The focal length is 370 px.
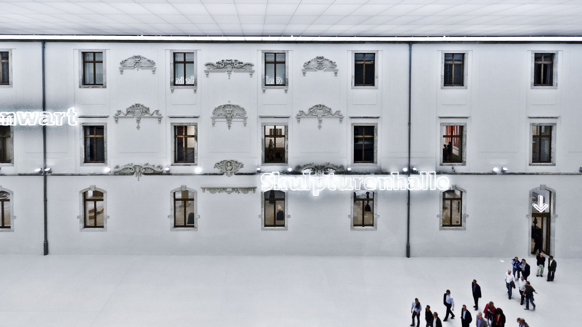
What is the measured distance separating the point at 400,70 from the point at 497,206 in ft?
23.9

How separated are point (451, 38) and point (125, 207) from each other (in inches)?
617

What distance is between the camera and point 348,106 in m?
16.0

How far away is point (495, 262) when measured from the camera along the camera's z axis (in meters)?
16.0

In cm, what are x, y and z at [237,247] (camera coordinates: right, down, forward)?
(-235, 368, 1648)

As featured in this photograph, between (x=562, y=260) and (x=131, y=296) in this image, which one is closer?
(x=131, y=296)

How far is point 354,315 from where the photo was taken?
1183cm

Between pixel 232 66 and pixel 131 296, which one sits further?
pixel 232 66

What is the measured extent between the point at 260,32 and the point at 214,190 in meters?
6.89

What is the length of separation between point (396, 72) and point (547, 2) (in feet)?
20.7

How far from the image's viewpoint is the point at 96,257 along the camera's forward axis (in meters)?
16.2

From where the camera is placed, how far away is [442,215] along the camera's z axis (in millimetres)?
16391

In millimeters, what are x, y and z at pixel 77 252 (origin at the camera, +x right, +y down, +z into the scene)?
(-9349, 3887, 16473)

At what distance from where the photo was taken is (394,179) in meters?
16.1

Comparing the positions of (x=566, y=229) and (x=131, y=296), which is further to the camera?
(x=566, y=229)

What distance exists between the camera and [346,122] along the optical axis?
52.6 feet

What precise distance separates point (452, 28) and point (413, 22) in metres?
2.03

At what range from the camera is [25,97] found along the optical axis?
15.7 m

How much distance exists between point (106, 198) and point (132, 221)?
1468 mm

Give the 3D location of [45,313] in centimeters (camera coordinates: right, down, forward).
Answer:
(-773, 471, 1184)

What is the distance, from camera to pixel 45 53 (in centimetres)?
1564
